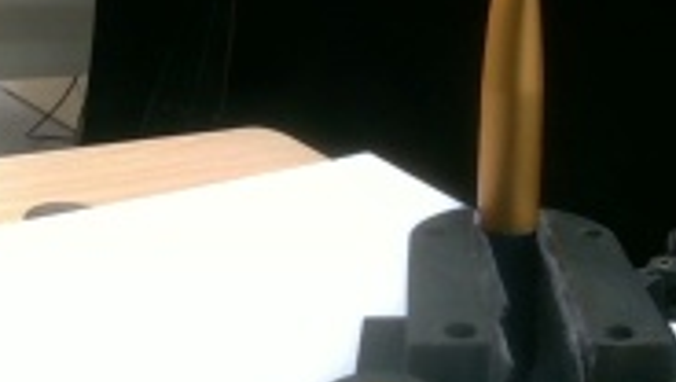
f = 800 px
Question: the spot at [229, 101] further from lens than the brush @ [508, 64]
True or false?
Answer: True

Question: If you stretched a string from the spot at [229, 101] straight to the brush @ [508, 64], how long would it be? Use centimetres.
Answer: Best guess: 153.5 cm.

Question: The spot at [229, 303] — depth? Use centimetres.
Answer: About 38.1 cm.

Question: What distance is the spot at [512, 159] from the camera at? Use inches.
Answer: 3.9 in.

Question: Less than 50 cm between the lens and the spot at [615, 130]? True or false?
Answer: False

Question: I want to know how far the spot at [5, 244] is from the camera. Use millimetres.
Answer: Around 377 mm.

